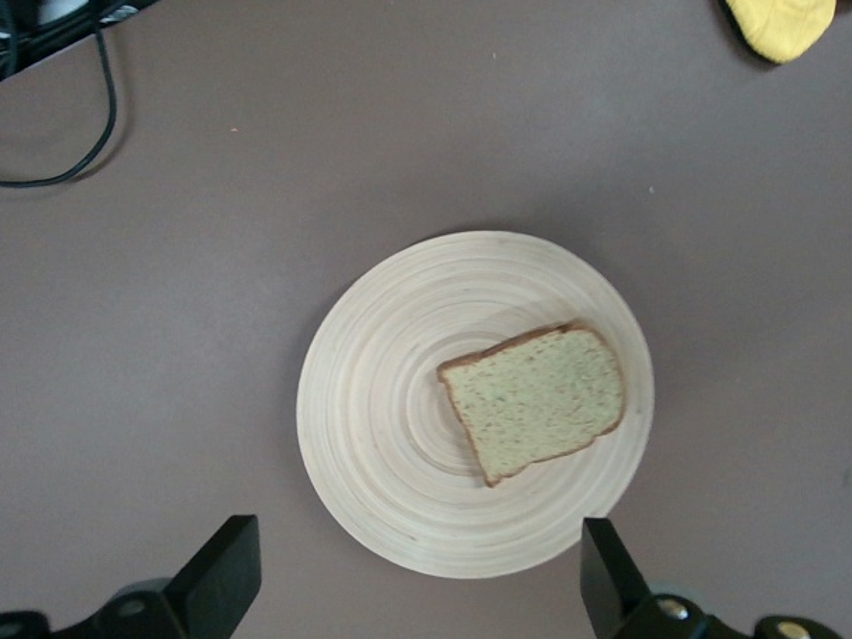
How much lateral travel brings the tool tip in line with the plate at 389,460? 4.7 centimetres to the left
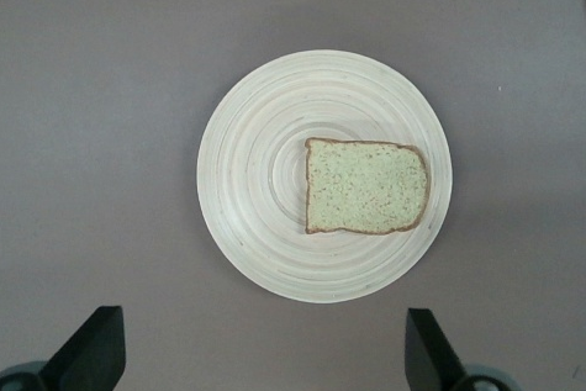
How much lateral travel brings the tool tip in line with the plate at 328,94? 5.0 centimetres to the right
